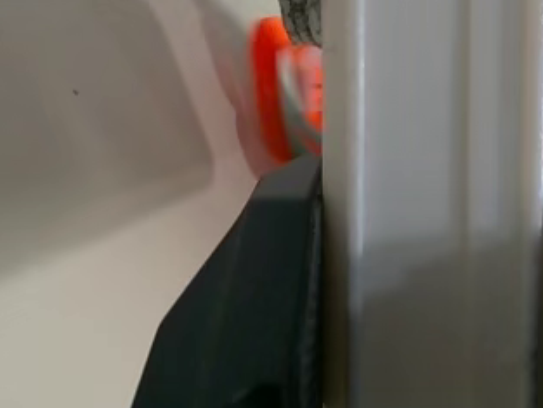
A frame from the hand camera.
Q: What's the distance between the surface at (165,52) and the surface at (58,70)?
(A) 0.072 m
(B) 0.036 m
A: A
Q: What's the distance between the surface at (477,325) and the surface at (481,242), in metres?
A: 0.010 m
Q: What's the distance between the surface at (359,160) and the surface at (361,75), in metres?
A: 0.010 m
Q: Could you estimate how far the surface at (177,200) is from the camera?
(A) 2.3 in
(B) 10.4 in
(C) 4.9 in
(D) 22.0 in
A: B
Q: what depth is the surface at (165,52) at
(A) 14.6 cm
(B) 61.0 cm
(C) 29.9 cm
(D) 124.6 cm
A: C
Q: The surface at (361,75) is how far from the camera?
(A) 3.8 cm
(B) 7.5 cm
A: B
